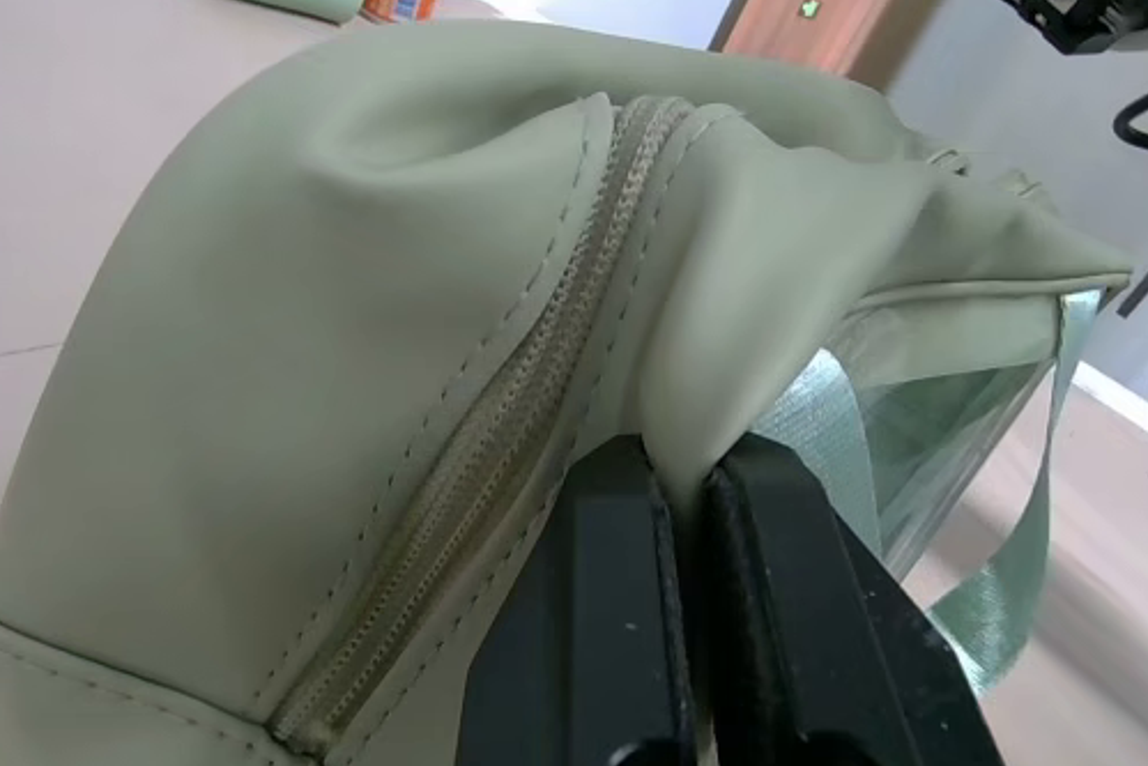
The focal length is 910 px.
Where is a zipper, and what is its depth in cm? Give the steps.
Location: (491, 456)
Edges: (327, 751), (692, 106)
Apparent size = √((692 - 327)² + (751 - 106)²) = 741 px
True size ≈ 8.8 cm
Distance = focal length × true size / apparent size = 910 × 8.8 / 741 = 10.8 cm
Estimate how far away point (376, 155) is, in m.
0.106
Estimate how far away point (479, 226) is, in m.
0.098
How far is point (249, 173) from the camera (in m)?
0.106
